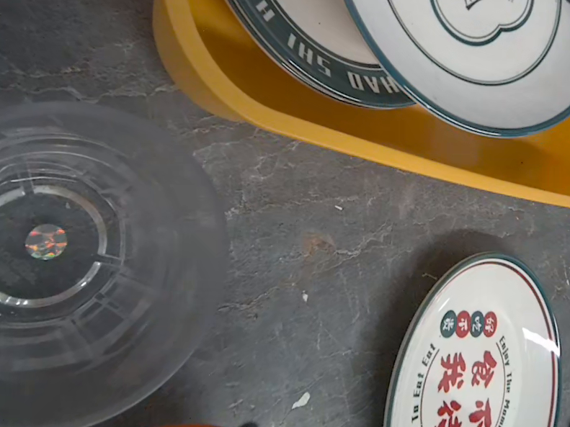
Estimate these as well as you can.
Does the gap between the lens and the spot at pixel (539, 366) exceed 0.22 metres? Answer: yes
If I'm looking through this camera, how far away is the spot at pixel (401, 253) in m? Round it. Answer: 0.33 metres
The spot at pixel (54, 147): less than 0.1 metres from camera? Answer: no
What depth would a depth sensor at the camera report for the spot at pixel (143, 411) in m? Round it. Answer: 0.26 metres
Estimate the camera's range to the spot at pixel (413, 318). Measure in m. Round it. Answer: 0.30 metres
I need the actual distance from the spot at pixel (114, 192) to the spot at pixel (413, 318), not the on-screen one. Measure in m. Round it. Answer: 0.18 metres
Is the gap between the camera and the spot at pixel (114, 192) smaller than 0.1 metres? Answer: no
